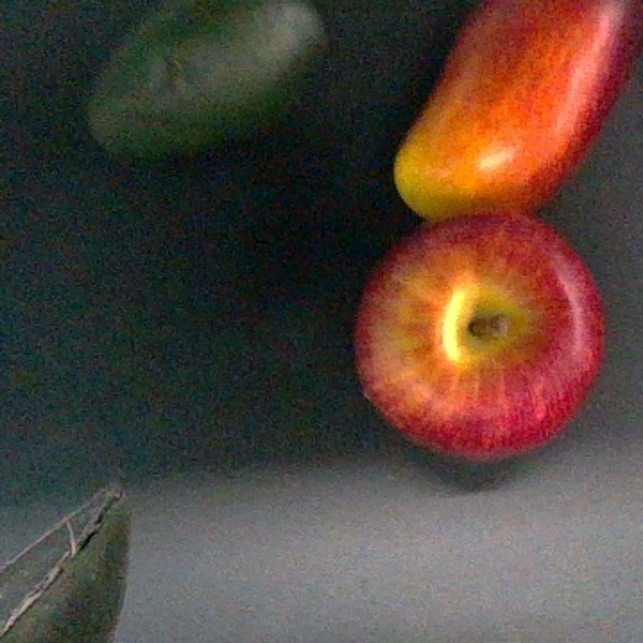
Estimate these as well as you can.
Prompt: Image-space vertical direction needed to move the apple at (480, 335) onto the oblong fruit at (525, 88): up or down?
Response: Up

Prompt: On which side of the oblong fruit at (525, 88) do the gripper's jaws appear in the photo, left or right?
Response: Left

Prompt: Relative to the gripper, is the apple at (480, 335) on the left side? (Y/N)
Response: N

